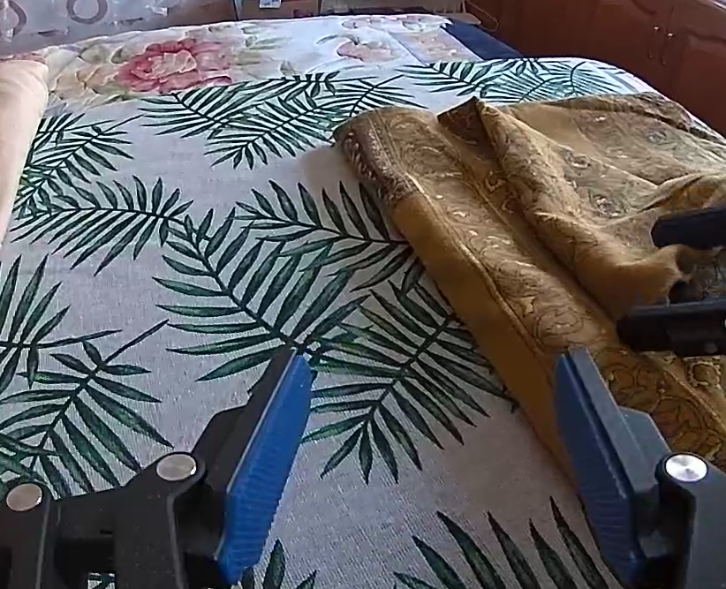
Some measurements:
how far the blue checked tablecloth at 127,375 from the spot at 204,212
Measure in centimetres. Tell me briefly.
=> I don't see a blue checked tablecloth.
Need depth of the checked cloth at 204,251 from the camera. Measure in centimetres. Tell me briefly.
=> I'd need a view that shows the checked cloth, and this one doesn't.
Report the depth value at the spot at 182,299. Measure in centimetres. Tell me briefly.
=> Depth: 22.3 centimetres.
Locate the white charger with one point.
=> I'd need a view that shows the white charger, and this one doesn't.
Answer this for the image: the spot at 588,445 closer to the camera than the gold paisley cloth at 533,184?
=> yes
